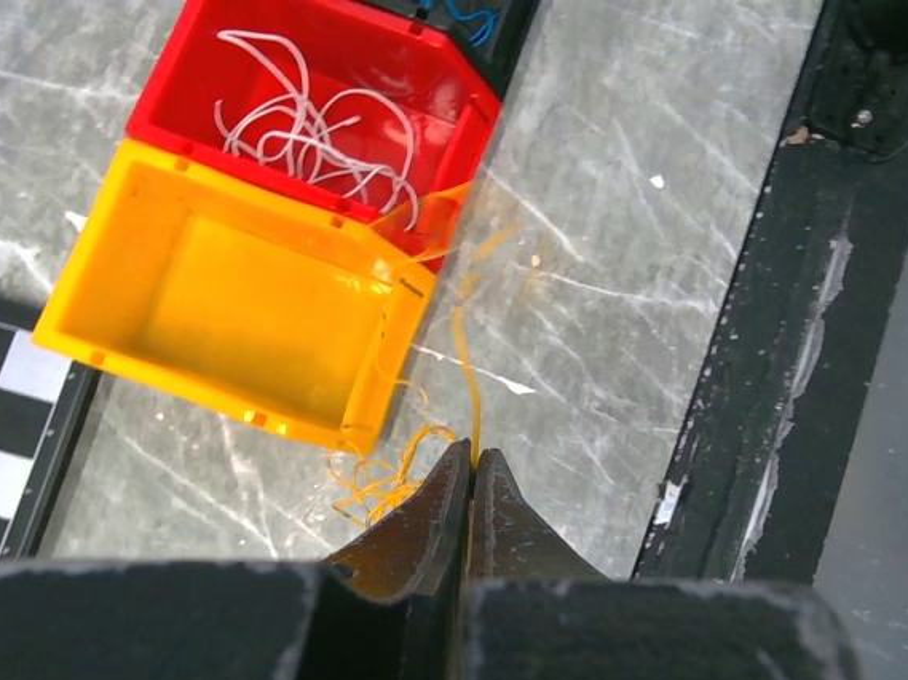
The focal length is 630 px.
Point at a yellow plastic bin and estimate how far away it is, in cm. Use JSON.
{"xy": [256, 304], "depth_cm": 40.5}
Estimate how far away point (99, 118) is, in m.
0.407
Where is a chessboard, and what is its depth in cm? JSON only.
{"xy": [43, 390], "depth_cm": 37.0}
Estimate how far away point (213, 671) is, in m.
0.031
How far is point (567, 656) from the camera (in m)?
0.031
